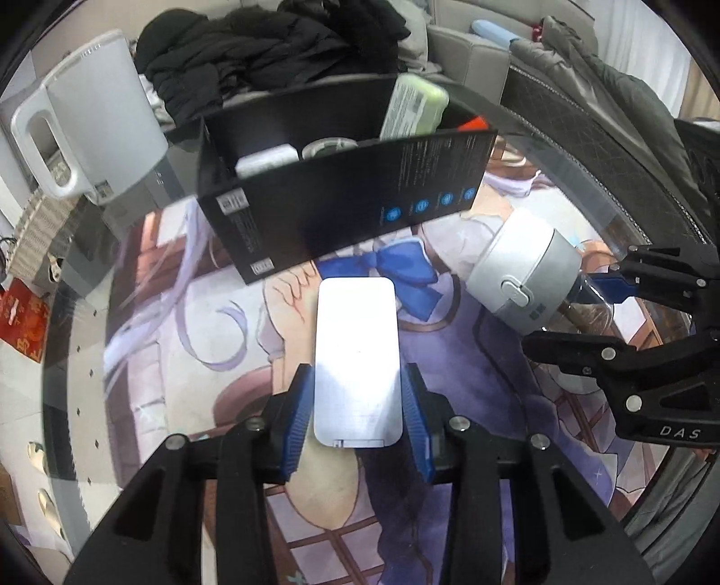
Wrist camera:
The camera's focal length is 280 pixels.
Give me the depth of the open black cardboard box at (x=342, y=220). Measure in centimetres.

15.1 centimetres.

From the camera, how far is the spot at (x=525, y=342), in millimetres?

120 millimetres.

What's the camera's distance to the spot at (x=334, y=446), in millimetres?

112 millimetres.

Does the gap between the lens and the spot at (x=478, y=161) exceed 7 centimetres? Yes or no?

Yes.

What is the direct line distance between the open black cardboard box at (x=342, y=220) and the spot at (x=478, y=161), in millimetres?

96 millimetres.

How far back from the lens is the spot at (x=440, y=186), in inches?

6.2 inches.

